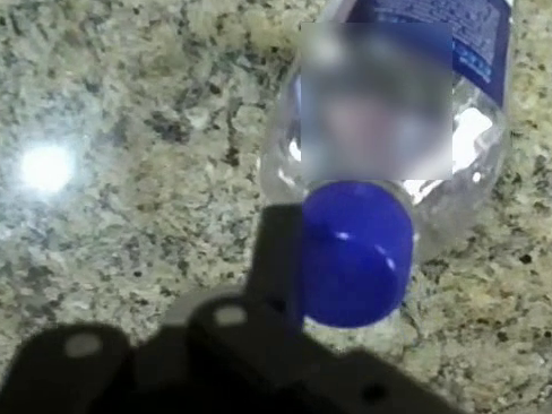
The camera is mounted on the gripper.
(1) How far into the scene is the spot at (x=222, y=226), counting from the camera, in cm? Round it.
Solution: 43 cm.
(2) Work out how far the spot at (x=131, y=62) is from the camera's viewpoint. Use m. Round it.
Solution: 0.38 m.
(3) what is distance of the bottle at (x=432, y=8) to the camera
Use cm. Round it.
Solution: 23 cm.
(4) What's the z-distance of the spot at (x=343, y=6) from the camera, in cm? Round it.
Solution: 24 cm.
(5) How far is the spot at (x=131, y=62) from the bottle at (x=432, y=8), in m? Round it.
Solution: 0.19 m.
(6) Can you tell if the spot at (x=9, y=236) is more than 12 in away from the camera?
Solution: Yes.
